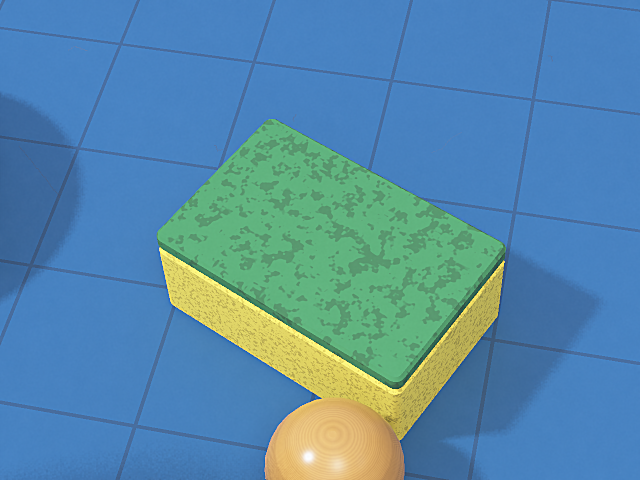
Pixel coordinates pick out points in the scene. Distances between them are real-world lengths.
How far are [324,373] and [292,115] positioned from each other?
0.121 m

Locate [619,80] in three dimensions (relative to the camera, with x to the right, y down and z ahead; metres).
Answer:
(0.108, -0.058, 0.514)

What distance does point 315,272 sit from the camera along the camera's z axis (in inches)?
16.61

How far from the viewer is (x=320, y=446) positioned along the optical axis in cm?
38.7

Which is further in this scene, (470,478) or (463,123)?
(463,123)

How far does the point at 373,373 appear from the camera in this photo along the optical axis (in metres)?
0.404

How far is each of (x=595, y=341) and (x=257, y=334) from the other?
10.7 cm

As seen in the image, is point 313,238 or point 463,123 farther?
point 463,123

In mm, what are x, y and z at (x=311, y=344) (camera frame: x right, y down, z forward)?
(-2, 31, 416)

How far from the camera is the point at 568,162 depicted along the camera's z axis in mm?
492

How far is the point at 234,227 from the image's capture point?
1.420ft

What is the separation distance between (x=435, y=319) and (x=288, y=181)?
0.222 feet

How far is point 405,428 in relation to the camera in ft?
1.400

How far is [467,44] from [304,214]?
0.419 ft

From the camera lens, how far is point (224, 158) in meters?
0.499

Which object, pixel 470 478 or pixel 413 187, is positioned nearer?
pixel 470 478

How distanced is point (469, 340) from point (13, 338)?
146 millimetres

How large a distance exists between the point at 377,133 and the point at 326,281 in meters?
0.099

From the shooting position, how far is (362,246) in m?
0.427

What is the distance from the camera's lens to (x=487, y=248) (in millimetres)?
425

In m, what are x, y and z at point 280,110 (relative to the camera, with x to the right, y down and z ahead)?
(-0.014, -0.047, 0.511)
